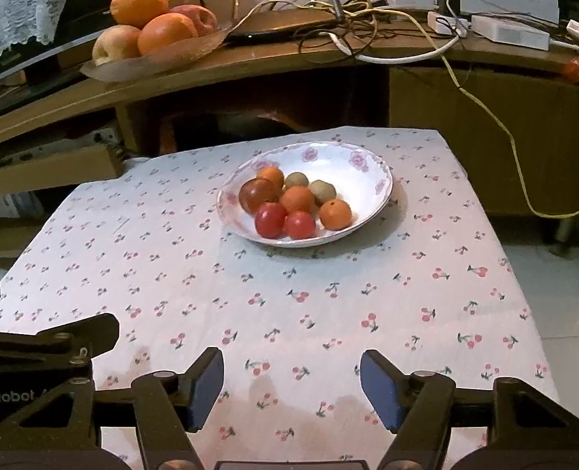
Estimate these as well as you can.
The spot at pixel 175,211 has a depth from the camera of forty-five centimetres.
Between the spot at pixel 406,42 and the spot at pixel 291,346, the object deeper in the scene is the spot at pixel 406,42.
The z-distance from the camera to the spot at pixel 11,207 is seventy-nine centimetres.
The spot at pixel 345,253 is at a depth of thirty-five centimetres.
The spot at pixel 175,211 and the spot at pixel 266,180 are thirteen centimetres apart.
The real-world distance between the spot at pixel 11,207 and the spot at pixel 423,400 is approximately one hundred three centimetres.
